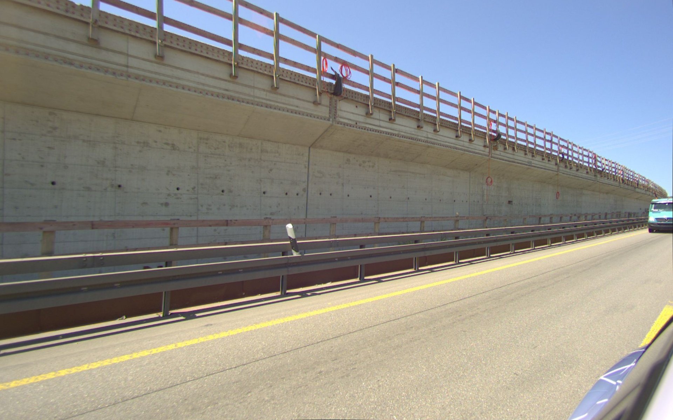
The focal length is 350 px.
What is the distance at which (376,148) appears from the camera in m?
12.3

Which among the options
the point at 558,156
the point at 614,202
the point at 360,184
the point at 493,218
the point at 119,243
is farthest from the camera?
the point at 614,202

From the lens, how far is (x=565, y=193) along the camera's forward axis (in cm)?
2696

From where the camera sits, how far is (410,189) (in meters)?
14.2

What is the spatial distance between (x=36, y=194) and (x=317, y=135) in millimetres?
6746

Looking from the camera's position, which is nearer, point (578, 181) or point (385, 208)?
point (385, 208)

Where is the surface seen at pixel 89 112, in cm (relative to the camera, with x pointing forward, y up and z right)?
(718, 186, -500)

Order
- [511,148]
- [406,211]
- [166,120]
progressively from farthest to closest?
[511,148] → [406,211] → [166,120]

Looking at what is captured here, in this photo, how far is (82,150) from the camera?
23.4 ft

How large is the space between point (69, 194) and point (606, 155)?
3894 centimetres

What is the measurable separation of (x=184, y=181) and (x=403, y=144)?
7.61 m

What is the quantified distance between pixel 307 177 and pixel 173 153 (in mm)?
3987

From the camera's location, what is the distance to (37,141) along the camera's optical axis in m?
6.69

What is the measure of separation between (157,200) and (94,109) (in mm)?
2172

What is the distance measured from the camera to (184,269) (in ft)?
27.6

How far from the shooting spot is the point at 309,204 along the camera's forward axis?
35.6 ft

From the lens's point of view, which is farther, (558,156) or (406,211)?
(558,156)

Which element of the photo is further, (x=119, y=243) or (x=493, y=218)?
(x=493, y=218)

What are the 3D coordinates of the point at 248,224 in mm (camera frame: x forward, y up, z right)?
(7906, -398, -1904)

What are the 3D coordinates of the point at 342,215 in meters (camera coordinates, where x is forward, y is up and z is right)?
(11.70, -0.31, 0.36)

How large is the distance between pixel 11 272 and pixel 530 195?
2461 cm

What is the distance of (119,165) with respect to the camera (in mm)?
7568

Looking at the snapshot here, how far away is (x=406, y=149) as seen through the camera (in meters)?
13.2
